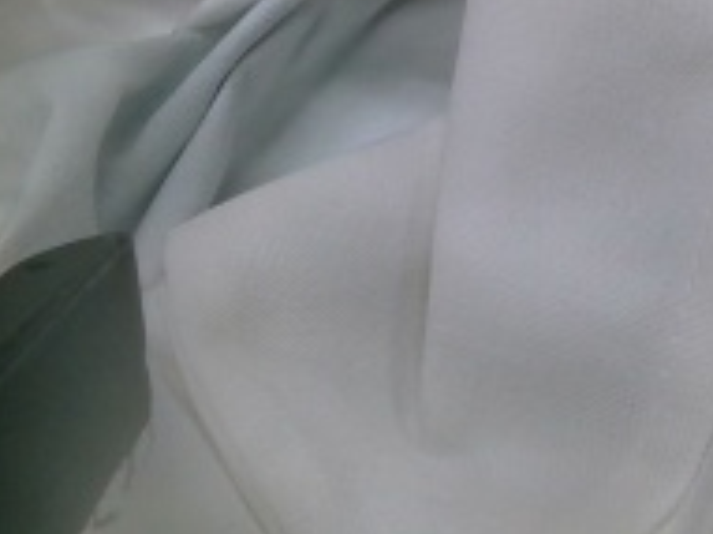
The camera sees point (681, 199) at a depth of 13.5 centimeters.
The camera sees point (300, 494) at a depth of 13.0 centimeters.
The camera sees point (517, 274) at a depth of 13.9 centimeters.
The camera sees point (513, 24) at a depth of 15.5 centimeters.
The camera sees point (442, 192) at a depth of 15.4 centimeters.
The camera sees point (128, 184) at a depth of 20.4 centimeters.
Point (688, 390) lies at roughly 12.2 centimeters from the camera.
